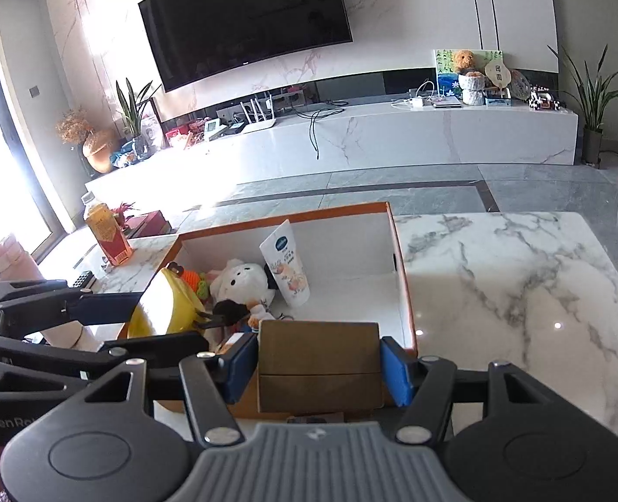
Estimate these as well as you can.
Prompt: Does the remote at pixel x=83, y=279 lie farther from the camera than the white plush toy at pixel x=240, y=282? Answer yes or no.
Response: Yes.

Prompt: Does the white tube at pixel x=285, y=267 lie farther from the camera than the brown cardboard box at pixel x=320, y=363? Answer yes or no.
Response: Yes.

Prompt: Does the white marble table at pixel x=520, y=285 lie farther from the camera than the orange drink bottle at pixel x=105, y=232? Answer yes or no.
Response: No.

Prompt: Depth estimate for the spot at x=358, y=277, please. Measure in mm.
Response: Estimated at 442 millimeters.

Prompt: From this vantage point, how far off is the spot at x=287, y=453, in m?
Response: Roughly 0.05 meters.

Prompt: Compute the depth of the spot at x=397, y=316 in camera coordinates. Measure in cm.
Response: Estimated at 37 centimeters.

